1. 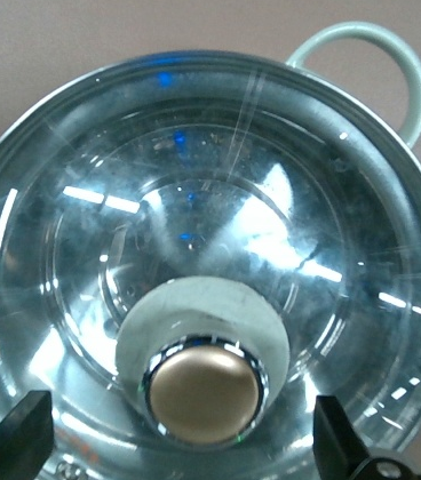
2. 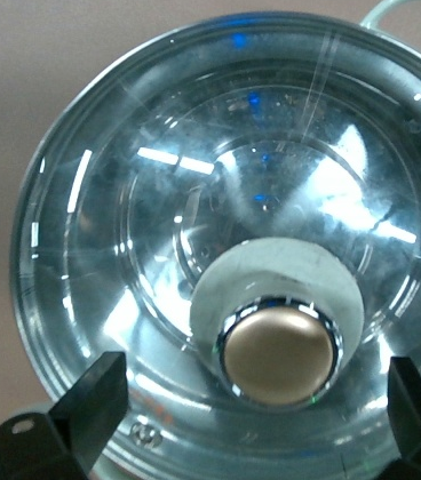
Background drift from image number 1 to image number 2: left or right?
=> right
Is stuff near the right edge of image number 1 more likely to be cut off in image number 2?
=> yes
